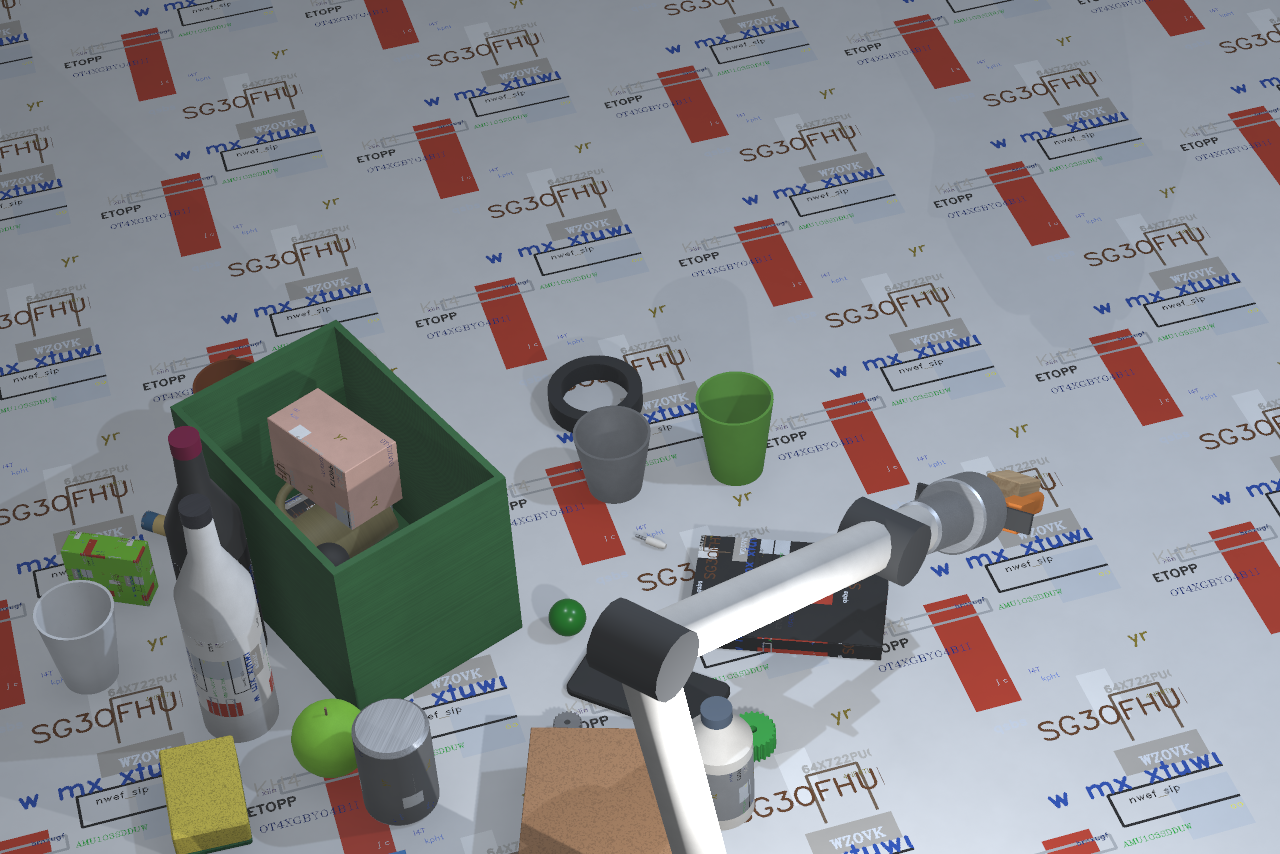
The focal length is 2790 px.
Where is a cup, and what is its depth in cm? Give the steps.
Location: (613, 452)
Edges: (612, 406), (612, 503)
Span in the image = 503 - 406 = 97 px
True span: about 10.4 cm
Depth = focal length * true span / span in the image = 2790 * 10.4 / 97 = 299.1 cm
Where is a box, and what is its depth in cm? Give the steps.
Location: (112, 565)
Edges: (63, 561), (155, 574)
Span in the image = sqrt((155 - 63)^2 + (574 - 561)^2) = 93 px
True span: about 9.5 cm
Depth = focal length * true span / span in the image = 2790 * 9.5 / 93 = 285.0 cm
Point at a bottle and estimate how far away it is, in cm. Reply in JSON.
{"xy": [726, 760], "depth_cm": 259.7}
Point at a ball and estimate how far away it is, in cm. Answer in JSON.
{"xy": [567, 617], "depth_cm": 282.5}
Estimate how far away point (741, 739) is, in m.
2.60
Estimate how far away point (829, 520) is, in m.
2.95
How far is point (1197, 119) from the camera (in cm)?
340.3
